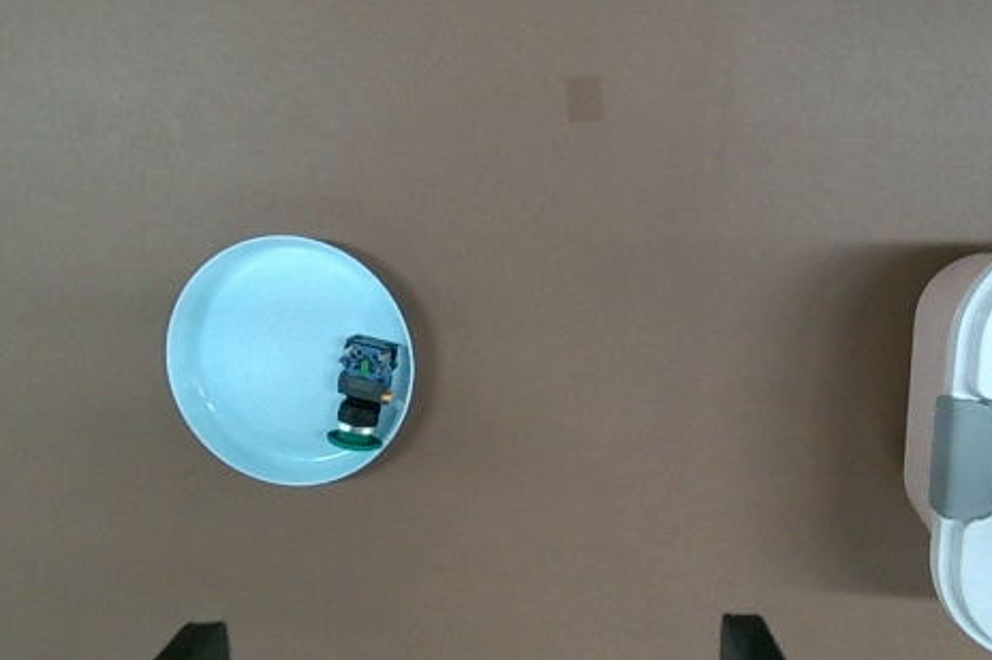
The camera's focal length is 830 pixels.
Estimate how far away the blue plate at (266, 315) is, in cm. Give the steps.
Real size ≈ 18.0 cm
Opposite edges: (290, 238), (290, 483)
Size in pixels = 483 − 238 = 245 px
Distance from the camera = focal length × real size / size in pixels = 830 × 18.0 / 245 = 61.0 cm
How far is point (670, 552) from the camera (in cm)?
60.5
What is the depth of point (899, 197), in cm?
54.9
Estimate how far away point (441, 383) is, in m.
0.600
